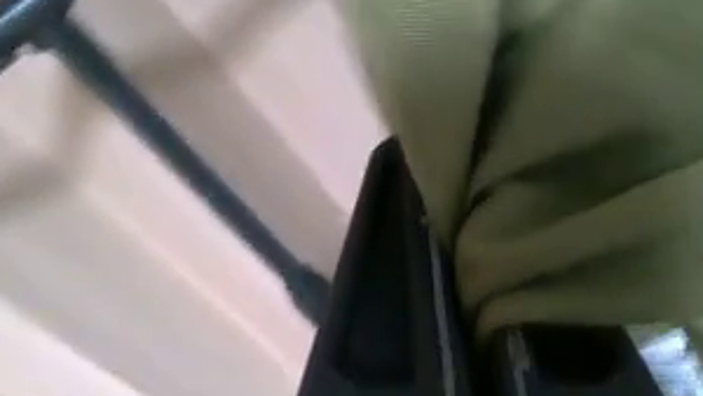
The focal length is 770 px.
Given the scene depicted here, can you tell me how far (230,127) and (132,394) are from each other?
280 millimetres

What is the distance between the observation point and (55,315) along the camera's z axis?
2.275 ft

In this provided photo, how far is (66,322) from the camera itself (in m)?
0.70

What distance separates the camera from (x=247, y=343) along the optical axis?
2.928ft

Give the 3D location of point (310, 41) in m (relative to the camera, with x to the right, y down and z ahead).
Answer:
(-0.037, -0.145, 0.700)

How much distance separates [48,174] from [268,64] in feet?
0.71

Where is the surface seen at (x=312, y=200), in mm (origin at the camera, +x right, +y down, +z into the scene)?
(-41, 1, 823)

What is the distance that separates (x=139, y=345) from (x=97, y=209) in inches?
5.67

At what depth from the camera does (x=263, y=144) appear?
2.501ft

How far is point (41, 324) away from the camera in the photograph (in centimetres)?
68.0

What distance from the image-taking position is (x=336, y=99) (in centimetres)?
75.1

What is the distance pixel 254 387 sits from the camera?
2.952 ft

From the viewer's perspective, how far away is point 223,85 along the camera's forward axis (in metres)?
0.72

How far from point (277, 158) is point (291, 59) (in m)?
0.11

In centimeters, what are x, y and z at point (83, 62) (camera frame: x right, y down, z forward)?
(-15.1, -7.7, 43.7)

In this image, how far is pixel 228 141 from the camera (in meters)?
0.73
